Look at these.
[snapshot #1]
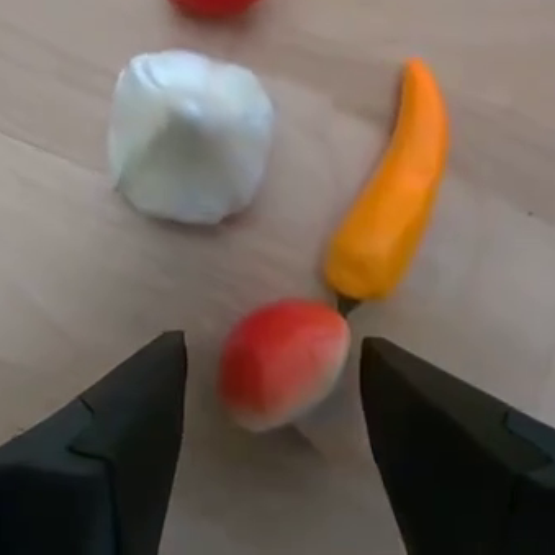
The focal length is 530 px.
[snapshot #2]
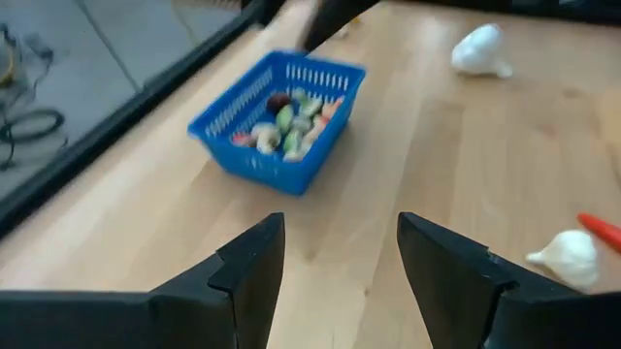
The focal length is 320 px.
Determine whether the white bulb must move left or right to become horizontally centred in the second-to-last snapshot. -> right
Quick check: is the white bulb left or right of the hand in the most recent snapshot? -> right
